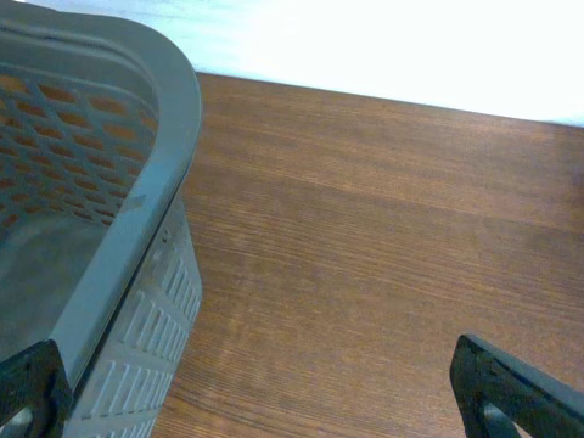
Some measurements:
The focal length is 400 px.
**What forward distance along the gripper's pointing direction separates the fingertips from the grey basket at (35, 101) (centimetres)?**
Roughly 20.0 cm ahead of the tips.

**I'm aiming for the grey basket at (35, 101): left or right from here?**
Left, as far as I can tell.

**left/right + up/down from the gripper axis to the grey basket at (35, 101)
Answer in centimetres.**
Move 15.0 cm left and 2.8 cm up.

